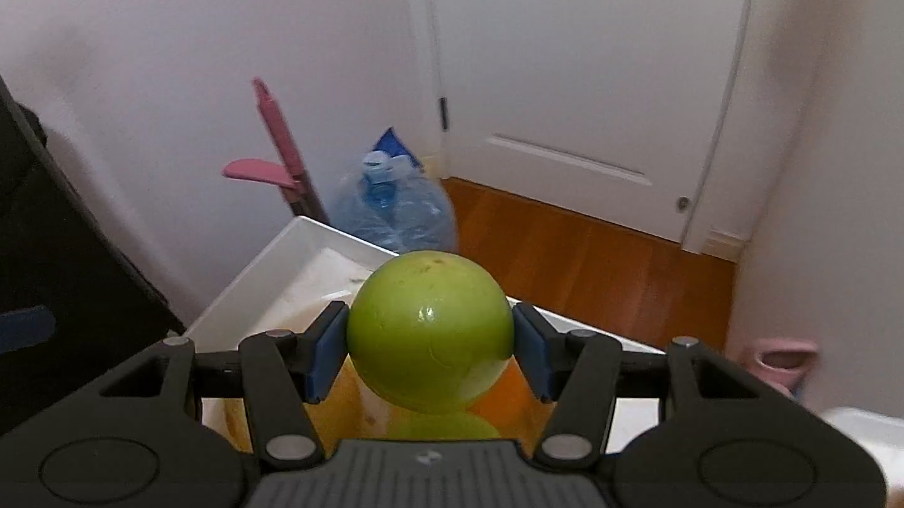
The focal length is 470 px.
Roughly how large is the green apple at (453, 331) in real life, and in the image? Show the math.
True size ≈ 4.5 cm
Edges: (347, 331), (513, 331)
Size in pixels = 513 - 347 = 166 px
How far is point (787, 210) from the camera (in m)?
0.803
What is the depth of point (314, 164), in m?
1.026
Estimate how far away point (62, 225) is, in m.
0.433
